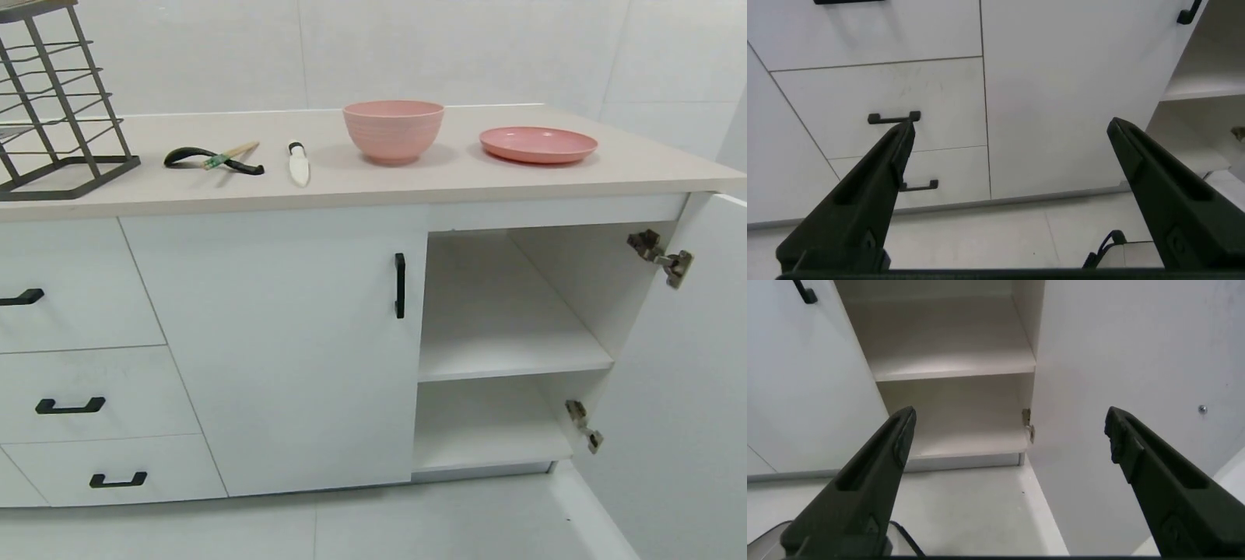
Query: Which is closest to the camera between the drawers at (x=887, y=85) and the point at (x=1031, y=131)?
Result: That would be the drawers at (x=887, y=85).
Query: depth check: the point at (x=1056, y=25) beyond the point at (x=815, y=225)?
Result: Yes
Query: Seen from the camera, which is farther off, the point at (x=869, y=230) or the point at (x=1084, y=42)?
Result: It would be the point at (x=1084, y=42).
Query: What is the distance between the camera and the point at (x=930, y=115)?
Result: Depth: 0.531 m.
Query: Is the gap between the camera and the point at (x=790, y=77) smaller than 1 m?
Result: Yes
